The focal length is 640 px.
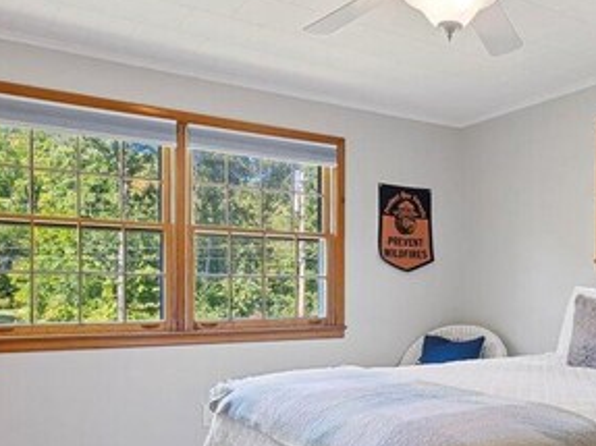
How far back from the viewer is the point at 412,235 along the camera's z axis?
14.6 feet

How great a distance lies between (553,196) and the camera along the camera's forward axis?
150 inches

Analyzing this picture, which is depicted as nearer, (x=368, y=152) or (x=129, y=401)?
(x=129, y=401)

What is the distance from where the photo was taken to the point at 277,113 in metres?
4.14

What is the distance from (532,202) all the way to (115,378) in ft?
8.71

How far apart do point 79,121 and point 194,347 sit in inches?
51.7

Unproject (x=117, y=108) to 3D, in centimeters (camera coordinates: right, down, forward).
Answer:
(-90, -58, 375)

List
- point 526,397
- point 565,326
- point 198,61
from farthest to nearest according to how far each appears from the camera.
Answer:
point 198,61
point 565,326
point 526,397

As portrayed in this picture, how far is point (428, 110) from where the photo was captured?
14.5 ft

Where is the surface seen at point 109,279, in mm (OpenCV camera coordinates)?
(-975, 321, 3751)

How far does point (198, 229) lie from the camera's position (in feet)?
12.9

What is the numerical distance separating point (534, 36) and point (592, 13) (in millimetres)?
338

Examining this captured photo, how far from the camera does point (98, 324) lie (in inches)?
145

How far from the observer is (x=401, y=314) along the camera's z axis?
4379 mm

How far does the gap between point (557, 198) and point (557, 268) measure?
44 cm

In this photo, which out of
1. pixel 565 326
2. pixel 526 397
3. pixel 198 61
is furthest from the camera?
pixel 198 61

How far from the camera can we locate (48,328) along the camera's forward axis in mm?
3578

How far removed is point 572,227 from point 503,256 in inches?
25.1

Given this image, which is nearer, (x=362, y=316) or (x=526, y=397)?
(x=526, y=397)

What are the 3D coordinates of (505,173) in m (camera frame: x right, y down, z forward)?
(1.41, -0.35, 4.24)

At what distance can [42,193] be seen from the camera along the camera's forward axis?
365 centimetres

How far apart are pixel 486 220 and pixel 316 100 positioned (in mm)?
1399
